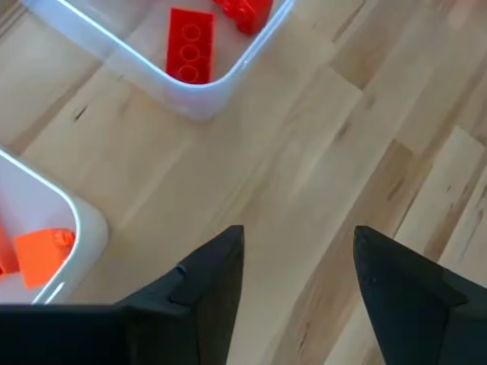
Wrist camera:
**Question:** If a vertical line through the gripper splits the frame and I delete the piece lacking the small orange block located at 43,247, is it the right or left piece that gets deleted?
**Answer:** right

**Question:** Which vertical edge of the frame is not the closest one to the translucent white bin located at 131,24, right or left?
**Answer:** right

